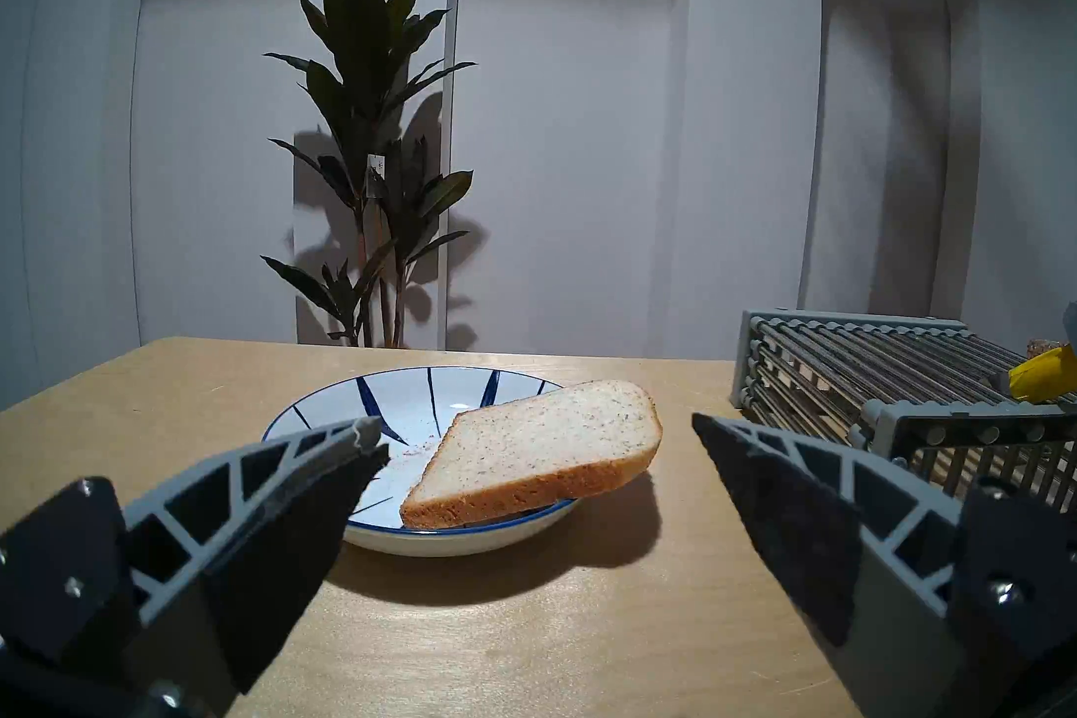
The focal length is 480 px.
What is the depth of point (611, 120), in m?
1.739
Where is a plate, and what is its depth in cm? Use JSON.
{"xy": [417, 402], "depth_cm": 35.8}
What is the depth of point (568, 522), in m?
0.256
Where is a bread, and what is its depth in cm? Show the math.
Position in the image: (527, 454)
Opposite edges: (420, 478), (659, 422)
Span in pixels = sqrt((659 - 420)^2 + (478 - 422)^2) = 245 px
Physical span: about 13.2 cm
Distance from the camera = focal length * physical span / span in pixels = 480 * 13.2 / 245 = 25.9 cm
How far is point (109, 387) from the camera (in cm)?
36.6
